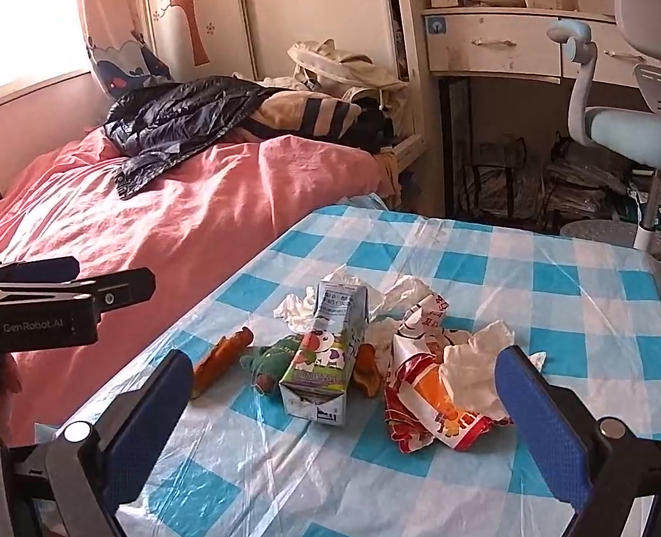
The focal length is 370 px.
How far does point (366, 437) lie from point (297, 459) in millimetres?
52

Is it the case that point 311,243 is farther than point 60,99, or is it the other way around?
point 60,99

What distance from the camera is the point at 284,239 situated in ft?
1.707

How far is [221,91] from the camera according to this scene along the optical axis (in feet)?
3.093

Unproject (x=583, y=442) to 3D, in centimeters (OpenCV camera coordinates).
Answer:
(5.5, 3.9, 6.1)

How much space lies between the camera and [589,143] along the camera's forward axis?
1.936ft

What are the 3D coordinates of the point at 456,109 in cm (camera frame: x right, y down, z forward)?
(48.6, -61.0, 128.6)

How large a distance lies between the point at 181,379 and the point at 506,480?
21.4cm

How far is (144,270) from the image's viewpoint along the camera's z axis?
0.605 ft

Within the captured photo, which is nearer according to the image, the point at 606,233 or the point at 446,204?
the point at 606,233

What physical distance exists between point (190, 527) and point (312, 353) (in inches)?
6.11

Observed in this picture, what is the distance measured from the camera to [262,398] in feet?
0.971

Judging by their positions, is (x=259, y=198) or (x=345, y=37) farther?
(x=345, y=37)

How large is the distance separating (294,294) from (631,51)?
110.1 cm

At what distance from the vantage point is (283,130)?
2.547 feet

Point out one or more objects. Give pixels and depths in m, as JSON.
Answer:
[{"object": "table", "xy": [318, 527], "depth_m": 0.194}, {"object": "milk carton", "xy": [321, 358], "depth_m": 0.253}]

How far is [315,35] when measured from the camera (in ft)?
3.602

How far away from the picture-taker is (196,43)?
132.3 centimetres
